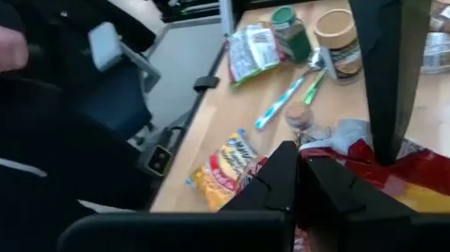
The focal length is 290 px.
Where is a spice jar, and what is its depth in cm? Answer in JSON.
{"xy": [288, 25], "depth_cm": 47.2}
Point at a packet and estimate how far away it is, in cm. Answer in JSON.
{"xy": [214, 177], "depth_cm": 41.8}
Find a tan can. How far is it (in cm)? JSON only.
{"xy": [335, 33], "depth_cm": 40.0}
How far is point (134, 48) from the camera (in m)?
1.426
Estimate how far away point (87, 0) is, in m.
1.157
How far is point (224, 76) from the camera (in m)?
0.610
